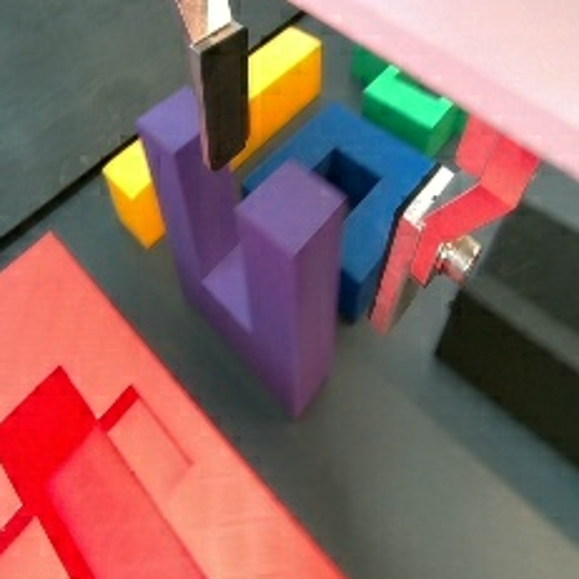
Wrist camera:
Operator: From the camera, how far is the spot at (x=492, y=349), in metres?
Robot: It's 0.200 metres away.
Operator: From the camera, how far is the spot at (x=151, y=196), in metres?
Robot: It's 0.264 metres away.
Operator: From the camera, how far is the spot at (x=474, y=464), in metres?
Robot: It's 0.202 metres away.
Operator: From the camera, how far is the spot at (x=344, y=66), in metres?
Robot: It's 0.395 metres away.
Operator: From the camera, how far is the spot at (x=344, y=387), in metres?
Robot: It's 0.224 metres away.
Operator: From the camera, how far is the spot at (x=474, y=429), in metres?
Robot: It's 0.211 metres away.
